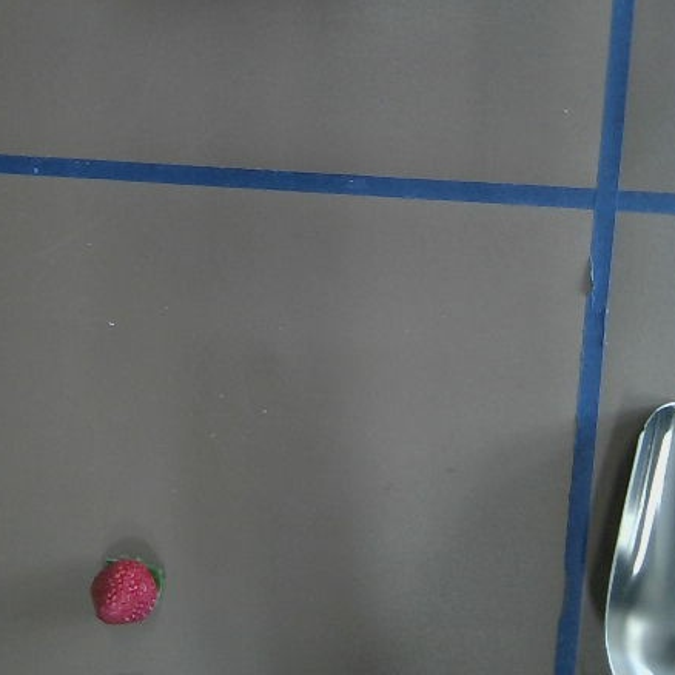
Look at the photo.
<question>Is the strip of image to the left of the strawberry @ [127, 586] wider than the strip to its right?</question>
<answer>no</answer>
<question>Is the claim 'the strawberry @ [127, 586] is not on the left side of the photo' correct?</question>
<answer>no</answer>
